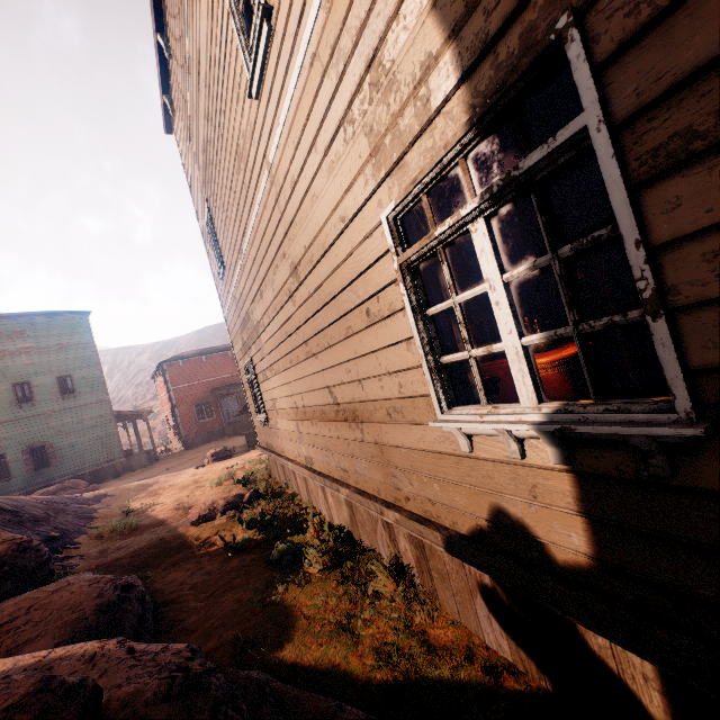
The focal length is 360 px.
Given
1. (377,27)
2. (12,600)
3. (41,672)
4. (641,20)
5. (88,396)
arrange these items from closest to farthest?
(641,20), (377,27), (41,672), (12,600), (88,396)

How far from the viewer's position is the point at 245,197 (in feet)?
18.3

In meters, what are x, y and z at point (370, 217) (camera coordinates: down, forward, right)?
(-1.06, 2.67, 0.08)

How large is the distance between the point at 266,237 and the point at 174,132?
29.2ft

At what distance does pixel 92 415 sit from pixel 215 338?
192 feet

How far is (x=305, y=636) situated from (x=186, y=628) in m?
1.74

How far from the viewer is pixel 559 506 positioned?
5.87 feet

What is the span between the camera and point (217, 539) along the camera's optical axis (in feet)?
22.6

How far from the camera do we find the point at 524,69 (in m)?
1.41

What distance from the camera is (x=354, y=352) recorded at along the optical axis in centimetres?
345

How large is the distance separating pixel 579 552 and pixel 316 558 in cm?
390

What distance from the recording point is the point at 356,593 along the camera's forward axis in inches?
156

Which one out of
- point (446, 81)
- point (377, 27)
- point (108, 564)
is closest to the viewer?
point (446, 81)

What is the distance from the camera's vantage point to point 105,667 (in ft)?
7.22

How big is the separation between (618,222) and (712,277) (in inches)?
12.9

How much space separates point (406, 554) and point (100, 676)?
8.58ft

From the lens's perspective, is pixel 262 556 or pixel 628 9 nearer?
pixel 628 9

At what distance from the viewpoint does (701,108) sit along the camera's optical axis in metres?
1.04

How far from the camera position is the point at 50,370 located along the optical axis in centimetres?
2227

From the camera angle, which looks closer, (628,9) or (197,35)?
(628,9)

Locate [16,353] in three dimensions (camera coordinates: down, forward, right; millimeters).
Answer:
(-367, 21375, -20406)

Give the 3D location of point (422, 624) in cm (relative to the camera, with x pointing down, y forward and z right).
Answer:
(239, 325, 56)

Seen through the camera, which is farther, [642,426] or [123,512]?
[123,512]
